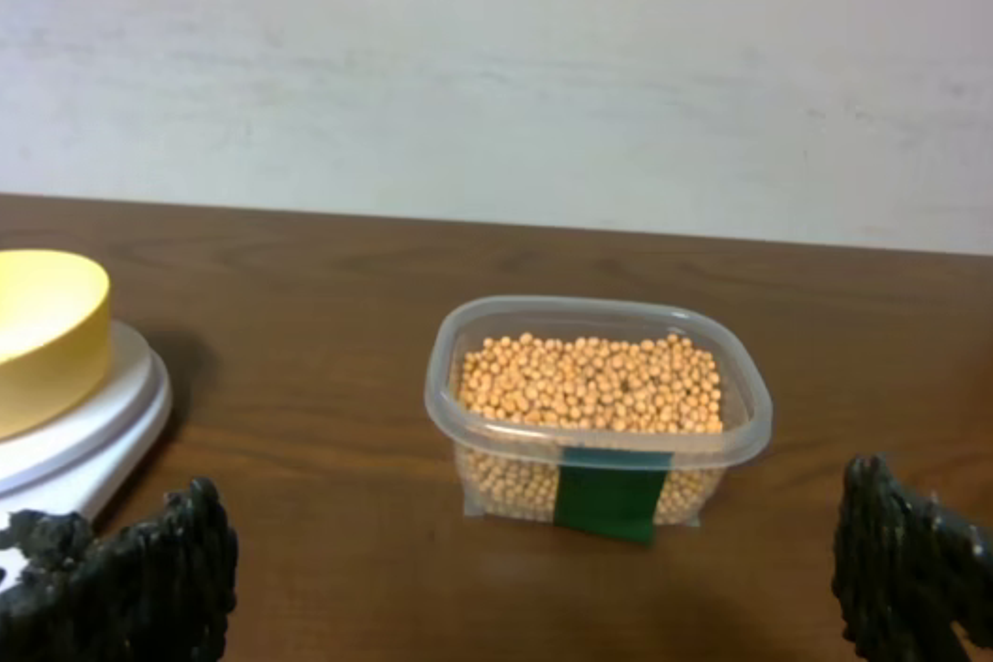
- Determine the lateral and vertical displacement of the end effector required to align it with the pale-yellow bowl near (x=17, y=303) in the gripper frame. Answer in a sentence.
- To center the pale-yellow bowl near (x=17, y=303) on the tool axis, the gripper moves 0.275 m to the left and 0.058 m down.
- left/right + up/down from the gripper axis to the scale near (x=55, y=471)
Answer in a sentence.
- To line the gripper up with the scale near (x=55, y=471) in its own frame, it should move 0.212 m to the left and 0.106 m down.
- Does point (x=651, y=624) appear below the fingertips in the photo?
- Yes.
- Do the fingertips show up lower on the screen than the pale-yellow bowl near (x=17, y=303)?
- Yes.
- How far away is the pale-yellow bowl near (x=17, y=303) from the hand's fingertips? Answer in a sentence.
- The distance separating the pale-yellow bowl near (x=17, y=303) from the fingertips is 0.362 m.
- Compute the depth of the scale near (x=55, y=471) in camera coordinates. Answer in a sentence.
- From where the picture was taken, the scale near (x=55, y=471) is about 0.275 m away.
